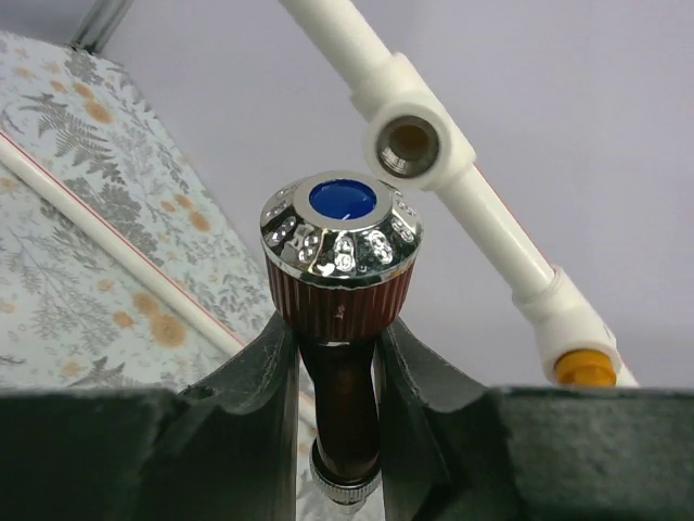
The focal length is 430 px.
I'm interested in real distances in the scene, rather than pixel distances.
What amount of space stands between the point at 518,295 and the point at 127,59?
79.0 cm

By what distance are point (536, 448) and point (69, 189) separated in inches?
23.58

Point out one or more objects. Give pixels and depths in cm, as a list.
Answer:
- open tee socket [410, 143]: 18.6 cm
- dark reddish-brown faucet [342, 326]: 10.5 cm

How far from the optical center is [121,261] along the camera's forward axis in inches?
19.96

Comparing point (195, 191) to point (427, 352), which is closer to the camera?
point (427, 352)

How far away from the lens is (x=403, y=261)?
0.325ft

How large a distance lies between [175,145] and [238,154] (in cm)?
12.2

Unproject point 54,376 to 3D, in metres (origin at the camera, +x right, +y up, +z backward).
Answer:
(-0.263, -0.103, -0.380)

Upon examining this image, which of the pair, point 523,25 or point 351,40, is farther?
point 523,25

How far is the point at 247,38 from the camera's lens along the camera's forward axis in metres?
0.657

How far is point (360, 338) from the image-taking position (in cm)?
11.1

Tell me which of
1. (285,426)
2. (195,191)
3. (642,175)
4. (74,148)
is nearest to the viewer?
(285,426)

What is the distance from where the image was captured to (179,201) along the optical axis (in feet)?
2.160

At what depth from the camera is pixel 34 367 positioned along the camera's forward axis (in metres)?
0.371

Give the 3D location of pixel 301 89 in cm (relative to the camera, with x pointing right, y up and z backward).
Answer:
(-6.6, 26.2, -64.4)

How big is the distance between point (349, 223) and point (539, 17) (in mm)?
566

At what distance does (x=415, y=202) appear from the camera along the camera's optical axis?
24.39 inches

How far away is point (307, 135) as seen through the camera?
658 millimetres
